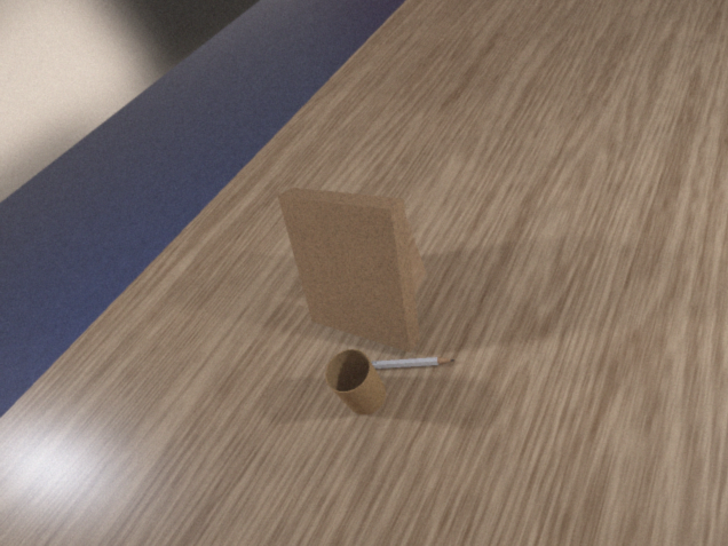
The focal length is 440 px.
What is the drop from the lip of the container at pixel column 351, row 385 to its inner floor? about 45 mm
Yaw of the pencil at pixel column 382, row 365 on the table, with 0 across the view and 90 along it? about 7 deg
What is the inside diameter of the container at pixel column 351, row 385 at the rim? about 41 mm
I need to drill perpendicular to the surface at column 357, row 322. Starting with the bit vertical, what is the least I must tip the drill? about 71 deg
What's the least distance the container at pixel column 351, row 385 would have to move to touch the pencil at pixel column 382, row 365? about 6 mm
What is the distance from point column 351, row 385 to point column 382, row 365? about 36 mm
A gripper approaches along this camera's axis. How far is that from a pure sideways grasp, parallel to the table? about 45 deg
